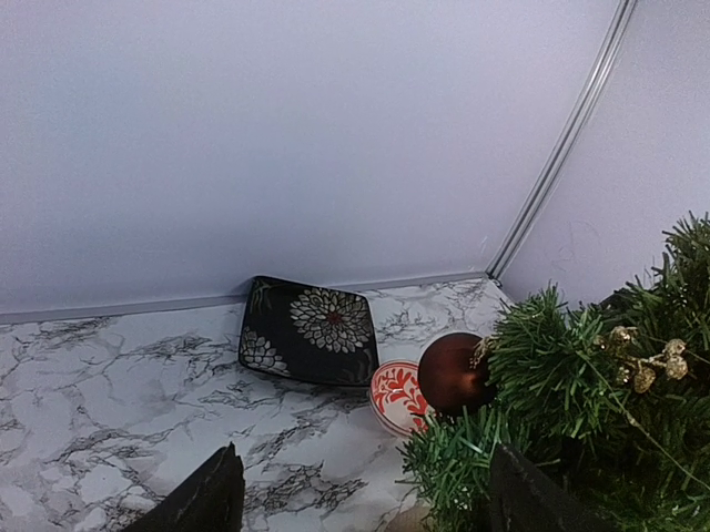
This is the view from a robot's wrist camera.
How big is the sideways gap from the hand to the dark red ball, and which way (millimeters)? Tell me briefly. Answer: 45 millimeters right or so.
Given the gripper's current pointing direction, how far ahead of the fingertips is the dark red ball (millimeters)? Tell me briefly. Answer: Estimated 84 millimeters.
